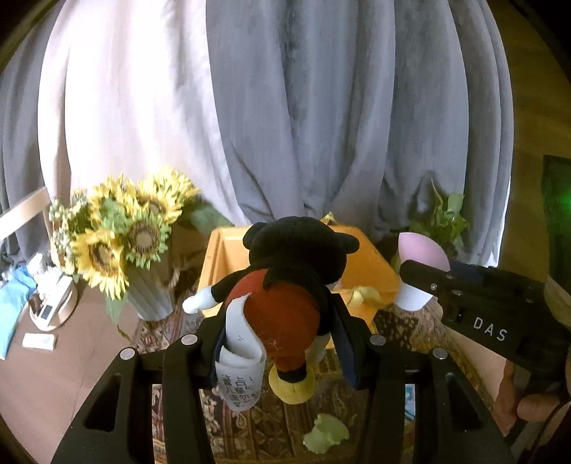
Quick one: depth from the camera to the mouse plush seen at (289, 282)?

approximately 9.5 cm

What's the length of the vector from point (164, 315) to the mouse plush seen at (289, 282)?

approximately 38.8 cm

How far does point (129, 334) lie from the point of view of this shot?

approximately 32.2 cm

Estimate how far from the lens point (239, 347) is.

approximately 7.7 cm

